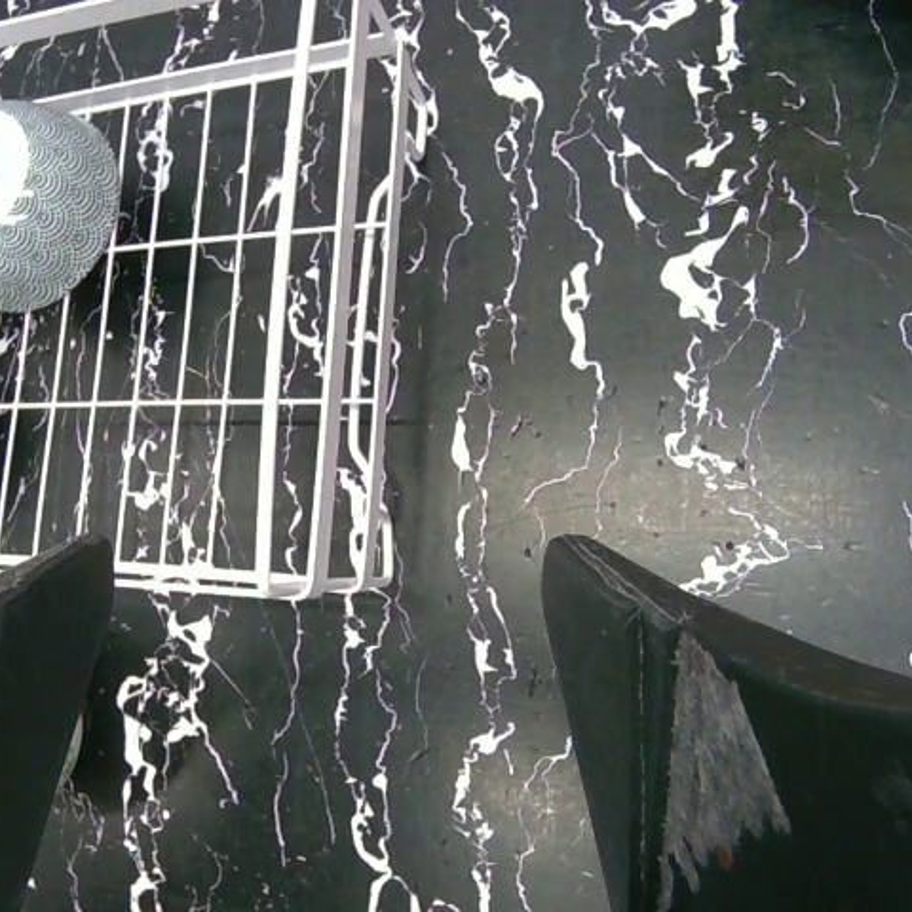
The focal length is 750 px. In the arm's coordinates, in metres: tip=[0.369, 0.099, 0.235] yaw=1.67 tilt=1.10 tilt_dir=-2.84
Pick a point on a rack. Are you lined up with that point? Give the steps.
Rack: pixel (187, 413)
Spot straight below the gripper: (511, 575)
Offset right in the picture: about -0.178 m
Offset up in the picture: about 0.092 m
Picture right, in the arm's axes = (cos(yaw), sin(yaw)) = (cos(1.67), sin(1.67)) = (-0.099, 0.995)
Picture up, in the arm's axes = (-sin(yaw), cos(yaw)) = (-0.995, -0.099)
Move = offset right * picture right + offset up * picture up = -0.178 * (-0.099, 0.995) + 0.092 * (-0.995, -0.099) = (-0.074, -0.186) m
New position = tip + move = (0.369, 0.099) + (-0.074, -0.186) = (0.295, -0.087) m
Distance to move = sqrt((-0.074)^2 + (-0.186)^2) = 0.200 m
Lined up (within 0.02 m)? 0.200 >= 0.02, so no
